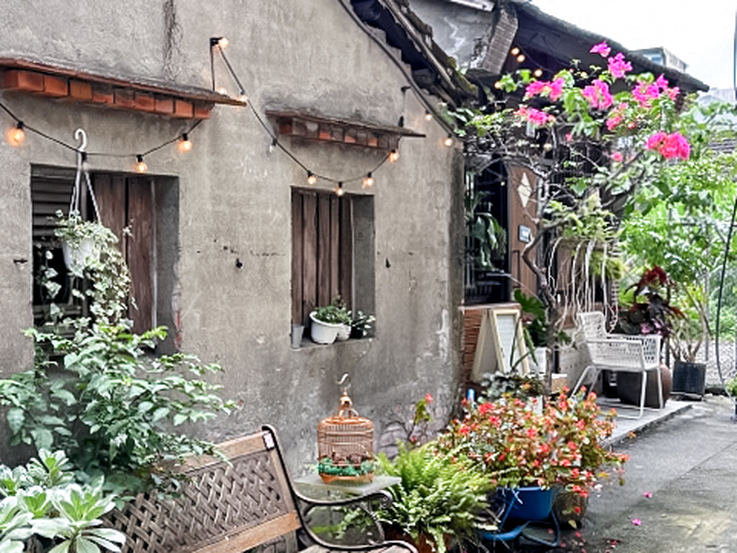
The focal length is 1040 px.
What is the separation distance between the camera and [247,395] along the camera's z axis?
20.9ft

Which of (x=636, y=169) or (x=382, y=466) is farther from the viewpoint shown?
(x=636, y=169)

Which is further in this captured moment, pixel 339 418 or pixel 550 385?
pixel 550 385

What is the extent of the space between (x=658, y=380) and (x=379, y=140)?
6.66 metres

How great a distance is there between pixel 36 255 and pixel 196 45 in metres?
1.76

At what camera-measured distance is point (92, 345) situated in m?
4.53

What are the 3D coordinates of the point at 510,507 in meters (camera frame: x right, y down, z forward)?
(0.90, 1.49, 6.98)

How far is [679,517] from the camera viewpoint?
854 cm

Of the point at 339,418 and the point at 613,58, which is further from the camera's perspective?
the point at 613,58

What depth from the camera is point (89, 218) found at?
5.16 meters

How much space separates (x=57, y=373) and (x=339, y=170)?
10.2ft

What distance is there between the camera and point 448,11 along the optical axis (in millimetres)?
11921

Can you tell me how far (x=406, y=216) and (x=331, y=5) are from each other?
182 cm

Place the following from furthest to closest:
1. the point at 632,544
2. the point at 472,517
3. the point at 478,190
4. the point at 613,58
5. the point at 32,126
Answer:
the point at 478,190, the point at 613,58, the point at 632,544, the point at 472,517, the point at 32,126

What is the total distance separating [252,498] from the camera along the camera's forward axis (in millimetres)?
5562

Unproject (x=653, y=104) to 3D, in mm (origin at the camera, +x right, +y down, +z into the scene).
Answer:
(2441, -1498, 9568)

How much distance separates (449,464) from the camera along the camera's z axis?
6.46 meters

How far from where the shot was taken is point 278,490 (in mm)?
5790

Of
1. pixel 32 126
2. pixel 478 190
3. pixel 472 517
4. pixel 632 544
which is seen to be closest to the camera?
pixel 32 126

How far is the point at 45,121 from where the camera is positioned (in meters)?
4.78

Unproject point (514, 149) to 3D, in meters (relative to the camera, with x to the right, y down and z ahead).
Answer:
(1.31, -1.17, 9.93)

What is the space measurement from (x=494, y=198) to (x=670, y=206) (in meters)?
1.93

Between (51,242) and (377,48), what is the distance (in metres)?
3.82
